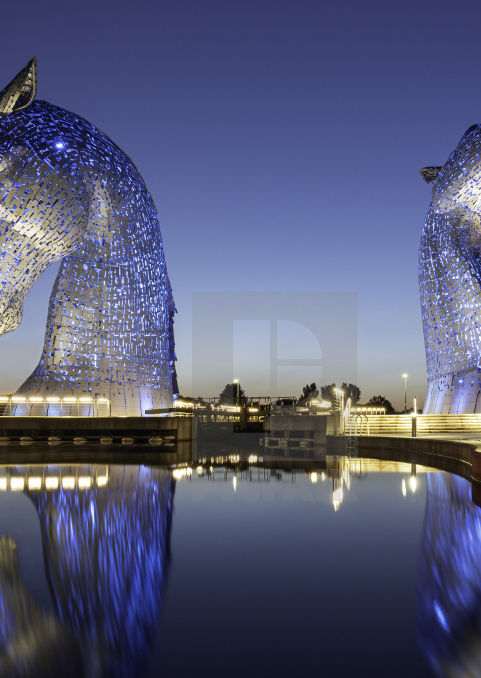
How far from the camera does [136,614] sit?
4.04 m

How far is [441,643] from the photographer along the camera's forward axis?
337cm

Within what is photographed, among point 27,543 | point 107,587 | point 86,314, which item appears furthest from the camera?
point 86,314

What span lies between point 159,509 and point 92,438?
13742mm

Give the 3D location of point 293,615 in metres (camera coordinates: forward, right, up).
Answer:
(4.00, 0.38, -1.95)

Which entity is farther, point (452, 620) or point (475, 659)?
point (452, 620)

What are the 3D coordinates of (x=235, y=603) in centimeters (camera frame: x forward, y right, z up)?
(430, -4, -199)

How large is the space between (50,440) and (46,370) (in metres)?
3.55

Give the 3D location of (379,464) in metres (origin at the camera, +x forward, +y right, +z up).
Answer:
(16.20, 3.97, -3.59)

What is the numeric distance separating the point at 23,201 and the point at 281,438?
51.0 ft

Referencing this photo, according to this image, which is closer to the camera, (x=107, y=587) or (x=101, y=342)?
(x=107, y=587)

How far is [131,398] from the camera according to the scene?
21.3m

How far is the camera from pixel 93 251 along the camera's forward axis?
65.5ft

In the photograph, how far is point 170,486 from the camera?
11.5 meters

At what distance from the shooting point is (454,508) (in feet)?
26.9

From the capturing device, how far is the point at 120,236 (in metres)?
20.4

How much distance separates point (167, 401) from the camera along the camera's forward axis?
22722 millimetres

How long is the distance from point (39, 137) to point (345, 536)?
15.3 meters

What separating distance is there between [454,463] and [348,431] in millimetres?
12723

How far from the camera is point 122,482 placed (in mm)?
11866

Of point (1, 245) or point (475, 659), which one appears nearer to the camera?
point (475, 659)

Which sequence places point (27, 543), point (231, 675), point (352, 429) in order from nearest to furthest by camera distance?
point (231, 675) < point (27, 543) < point (352, 429)

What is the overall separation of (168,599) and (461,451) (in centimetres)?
1133
